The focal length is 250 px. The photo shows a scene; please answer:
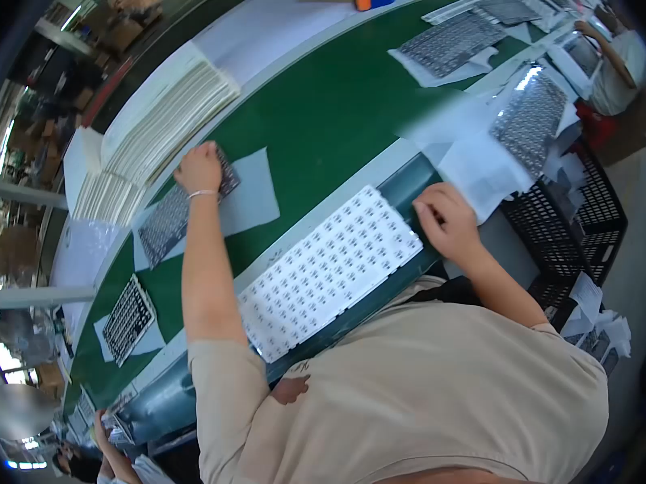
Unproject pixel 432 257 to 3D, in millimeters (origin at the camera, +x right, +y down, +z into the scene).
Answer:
(168, 24, 354)

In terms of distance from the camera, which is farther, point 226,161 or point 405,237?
point 226,161

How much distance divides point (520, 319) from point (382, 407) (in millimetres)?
305

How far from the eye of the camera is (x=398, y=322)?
0.297 m

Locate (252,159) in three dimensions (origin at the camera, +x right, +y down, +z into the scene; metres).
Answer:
(-0.131, -0.153, 0.428)

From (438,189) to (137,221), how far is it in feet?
2.151

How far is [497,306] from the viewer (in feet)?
1.010

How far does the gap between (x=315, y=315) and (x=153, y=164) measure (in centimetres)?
47.5

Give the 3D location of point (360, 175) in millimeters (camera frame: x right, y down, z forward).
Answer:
(61, -106, 386)

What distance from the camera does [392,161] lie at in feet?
1.244

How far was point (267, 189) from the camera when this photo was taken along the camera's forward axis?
408 millimetres

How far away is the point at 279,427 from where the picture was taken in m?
0.188

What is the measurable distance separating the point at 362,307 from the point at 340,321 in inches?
1.63

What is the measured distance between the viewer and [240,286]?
1.331ft

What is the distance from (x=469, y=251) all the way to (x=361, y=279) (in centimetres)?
16.2

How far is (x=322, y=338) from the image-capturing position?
0.383m

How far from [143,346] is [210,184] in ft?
1.491

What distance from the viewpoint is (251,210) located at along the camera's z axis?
416 millimetres

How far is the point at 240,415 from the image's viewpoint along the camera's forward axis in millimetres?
195
